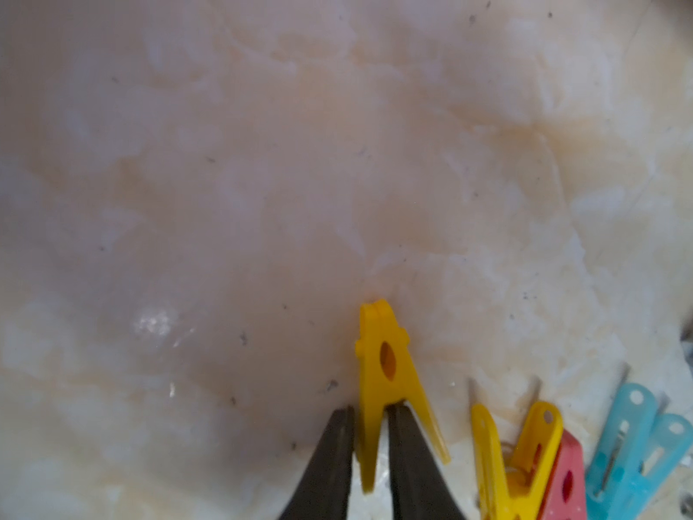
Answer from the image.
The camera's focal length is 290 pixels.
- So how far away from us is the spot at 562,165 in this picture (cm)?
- 10.1 centimetres from the camera.
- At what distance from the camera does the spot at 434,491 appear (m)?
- Roughly 0.060 metres from the viewpoint.
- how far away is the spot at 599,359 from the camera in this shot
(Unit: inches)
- Roughly 4.3 inches.
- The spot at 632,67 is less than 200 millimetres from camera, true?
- Yes
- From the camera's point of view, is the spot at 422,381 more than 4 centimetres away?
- Yes
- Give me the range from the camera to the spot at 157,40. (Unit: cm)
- Roughly 8.3 centimetres.
